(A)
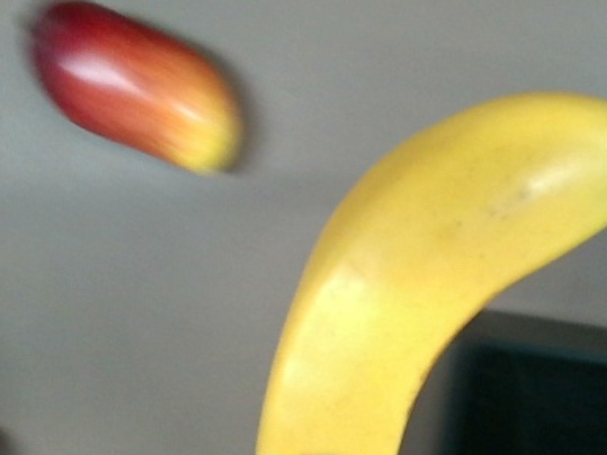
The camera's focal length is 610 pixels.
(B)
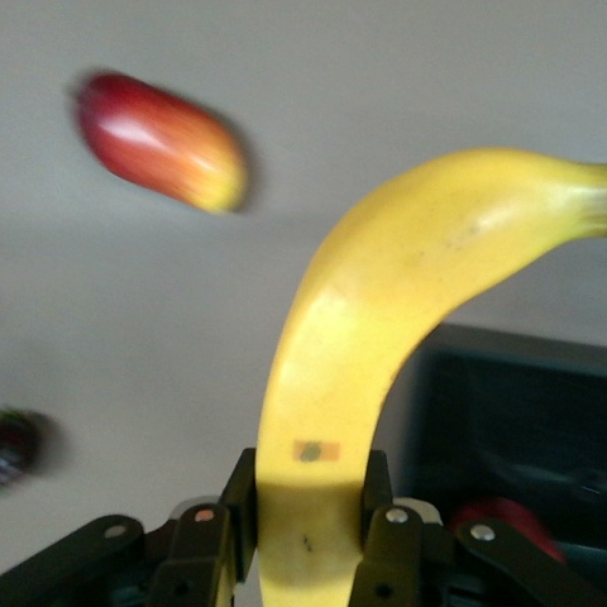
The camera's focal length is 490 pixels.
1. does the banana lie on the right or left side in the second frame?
right
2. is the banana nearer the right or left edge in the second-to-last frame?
right
